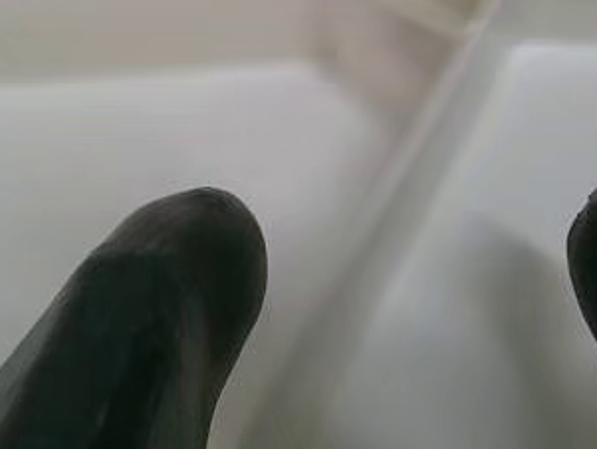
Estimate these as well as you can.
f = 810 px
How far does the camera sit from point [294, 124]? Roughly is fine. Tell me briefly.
The camera is 15 centimeters from point [294, 124].
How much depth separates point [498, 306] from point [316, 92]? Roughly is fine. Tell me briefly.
That's about 4 centimeters.
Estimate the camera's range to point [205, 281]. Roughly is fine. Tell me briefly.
8 centimeters.
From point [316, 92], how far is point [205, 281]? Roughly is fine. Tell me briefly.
About 8 centimeters.
